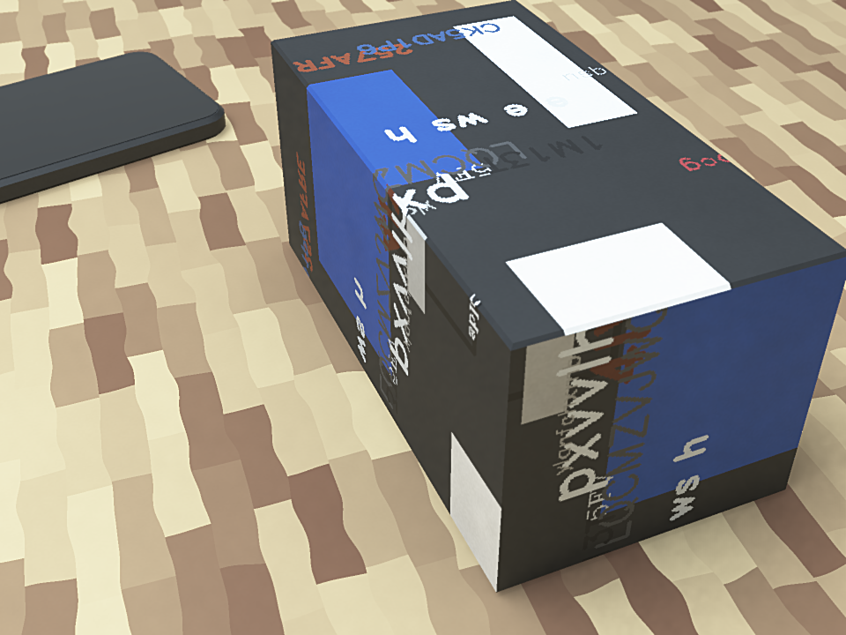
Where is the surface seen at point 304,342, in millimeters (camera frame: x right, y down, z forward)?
(-31, 7, 287)

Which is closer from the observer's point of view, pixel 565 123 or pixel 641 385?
pixel 641 385

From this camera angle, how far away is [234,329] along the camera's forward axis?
29.2 cm

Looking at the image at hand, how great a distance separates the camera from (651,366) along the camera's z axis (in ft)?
0.654

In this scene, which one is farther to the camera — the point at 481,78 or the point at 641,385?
the point at 481,78

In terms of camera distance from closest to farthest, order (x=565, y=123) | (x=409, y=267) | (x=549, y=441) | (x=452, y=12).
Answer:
1. (x=549, y=441)
2. (x=409, y=267)
3. (x=565, y=123)
4. (x=452, y=12)

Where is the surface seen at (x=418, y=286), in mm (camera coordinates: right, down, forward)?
(-1, -6, 219)

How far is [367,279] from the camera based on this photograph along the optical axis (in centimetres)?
25.3

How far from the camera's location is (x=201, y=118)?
14.64 inches

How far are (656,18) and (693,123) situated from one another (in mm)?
97

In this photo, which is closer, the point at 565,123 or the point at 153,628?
the point at 153,628

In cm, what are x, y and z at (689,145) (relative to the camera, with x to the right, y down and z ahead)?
(5.9, -3.8, 23.7)

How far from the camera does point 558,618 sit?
0.710ft

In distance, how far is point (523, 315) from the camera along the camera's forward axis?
0.619 ft

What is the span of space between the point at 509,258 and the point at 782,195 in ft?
0.580

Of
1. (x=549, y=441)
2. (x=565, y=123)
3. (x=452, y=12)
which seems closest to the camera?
(x=549, y=441)

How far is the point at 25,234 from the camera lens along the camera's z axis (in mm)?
329

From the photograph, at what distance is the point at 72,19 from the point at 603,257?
339 mm

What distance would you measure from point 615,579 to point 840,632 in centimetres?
4.5

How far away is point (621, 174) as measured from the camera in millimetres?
227

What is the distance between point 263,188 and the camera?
35.1 centimetres

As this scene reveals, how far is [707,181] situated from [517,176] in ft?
0.129

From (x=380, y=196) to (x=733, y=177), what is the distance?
2.92 inches
